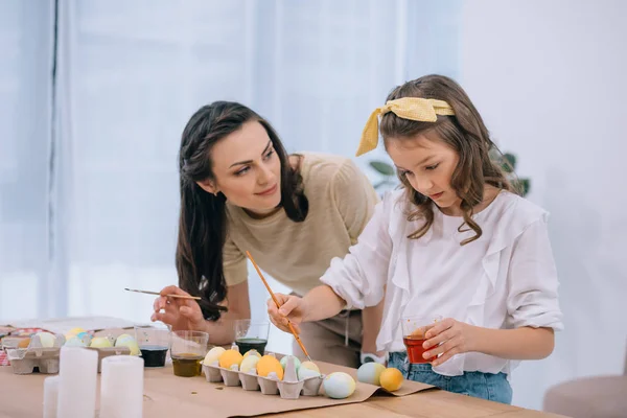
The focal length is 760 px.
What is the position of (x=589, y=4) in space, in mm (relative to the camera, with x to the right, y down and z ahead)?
(1423, -1052, 3934)

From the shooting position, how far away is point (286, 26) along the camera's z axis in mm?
4949

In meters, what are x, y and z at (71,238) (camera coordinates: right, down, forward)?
(-1.36, 0.17, 4.31)

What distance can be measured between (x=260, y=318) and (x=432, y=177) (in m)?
3.15

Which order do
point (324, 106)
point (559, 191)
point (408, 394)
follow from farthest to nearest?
point (324, 106)
point (559, 191)
point (408, 394)

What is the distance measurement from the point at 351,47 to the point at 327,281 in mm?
3315

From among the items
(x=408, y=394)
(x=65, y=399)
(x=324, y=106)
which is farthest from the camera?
(x=324, y=106)

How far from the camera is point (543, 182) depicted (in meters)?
4.16

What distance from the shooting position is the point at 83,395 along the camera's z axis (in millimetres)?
1279

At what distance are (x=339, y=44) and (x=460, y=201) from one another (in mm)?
3291

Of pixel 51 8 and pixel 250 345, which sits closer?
pixel 250 345

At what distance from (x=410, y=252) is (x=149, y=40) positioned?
2.87 m

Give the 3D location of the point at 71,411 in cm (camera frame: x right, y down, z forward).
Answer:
(-40, 34, 128)

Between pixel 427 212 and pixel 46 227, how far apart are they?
9.25 ft

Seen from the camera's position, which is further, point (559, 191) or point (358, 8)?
point (358, 8)

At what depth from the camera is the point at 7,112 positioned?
162 inches

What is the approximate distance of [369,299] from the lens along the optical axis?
215 centimetres

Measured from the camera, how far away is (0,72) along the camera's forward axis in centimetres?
407

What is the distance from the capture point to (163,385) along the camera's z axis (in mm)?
1693

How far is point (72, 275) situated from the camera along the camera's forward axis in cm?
434

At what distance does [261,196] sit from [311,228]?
0.27 m

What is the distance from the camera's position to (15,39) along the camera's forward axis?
4102 millimetres

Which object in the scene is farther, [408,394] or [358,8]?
[358,8]
